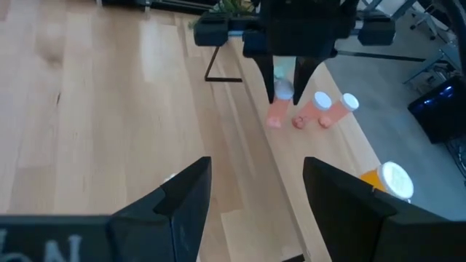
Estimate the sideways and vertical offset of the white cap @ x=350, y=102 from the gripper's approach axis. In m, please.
right 0.159 m, then down 0.027 m

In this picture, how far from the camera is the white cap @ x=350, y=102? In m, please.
0.333 m

